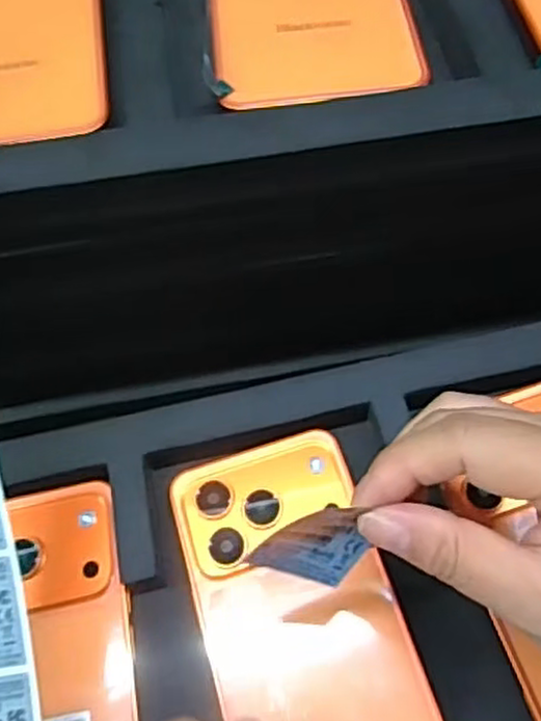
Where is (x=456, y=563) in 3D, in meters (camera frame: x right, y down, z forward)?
(0.052, 0.056, 0.207)

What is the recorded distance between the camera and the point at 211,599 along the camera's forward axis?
29.5cm

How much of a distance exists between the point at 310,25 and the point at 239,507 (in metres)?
0.195

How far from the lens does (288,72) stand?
24.7 centimetres

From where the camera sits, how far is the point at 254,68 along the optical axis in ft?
0.810

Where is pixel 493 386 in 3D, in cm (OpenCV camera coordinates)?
(10.4, 1.1, 33.5)

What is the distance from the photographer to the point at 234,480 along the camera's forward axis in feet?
1.020

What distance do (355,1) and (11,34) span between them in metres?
0.132

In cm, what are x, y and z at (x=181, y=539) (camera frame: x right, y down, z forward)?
(-3.7, 7.3, 30.7)

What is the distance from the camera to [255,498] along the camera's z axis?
308 millimetres

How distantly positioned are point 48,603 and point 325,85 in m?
0.229

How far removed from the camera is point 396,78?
0.243 meters

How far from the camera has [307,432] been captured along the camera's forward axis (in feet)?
1.062

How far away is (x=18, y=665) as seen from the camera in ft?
0.784

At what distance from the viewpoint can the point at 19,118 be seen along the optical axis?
0.236 metres

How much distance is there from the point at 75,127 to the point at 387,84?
109mm

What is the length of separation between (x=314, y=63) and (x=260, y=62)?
0.77 inches
